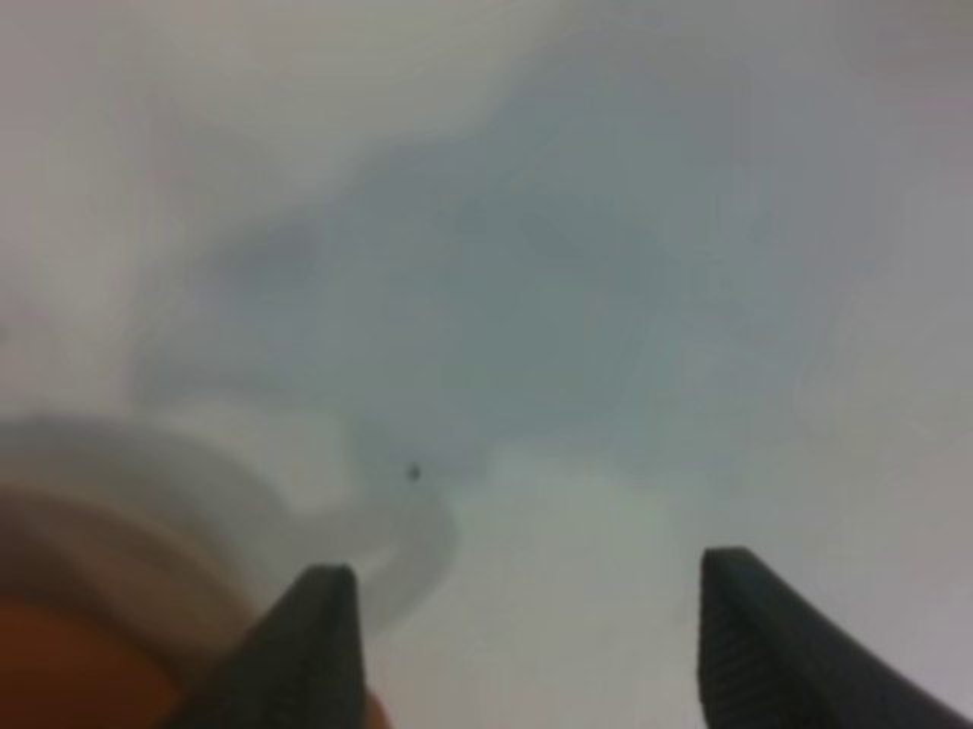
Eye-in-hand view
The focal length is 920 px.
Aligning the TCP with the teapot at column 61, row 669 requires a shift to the left.
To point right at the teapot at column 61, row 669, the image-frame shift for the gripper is down.
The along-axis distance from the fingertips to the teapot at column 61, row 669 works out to 3.3 centimetres.
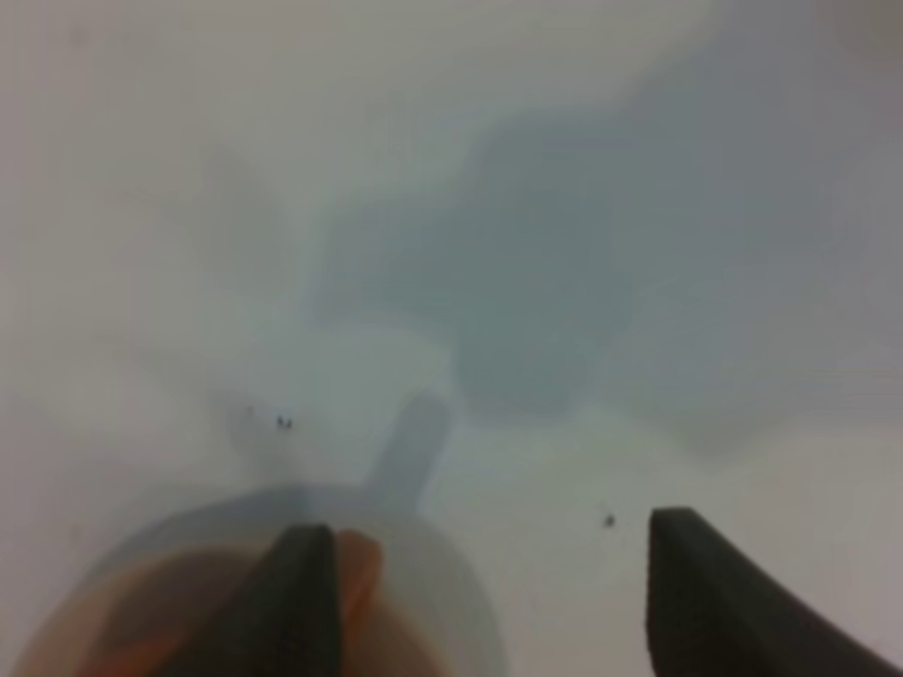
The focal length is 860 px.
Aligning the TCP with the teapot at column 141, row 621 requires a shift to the left.
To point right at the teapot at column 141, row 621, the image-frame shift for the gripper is down.
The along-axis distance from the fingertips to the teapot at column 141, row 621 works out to 5.9 centimetres.
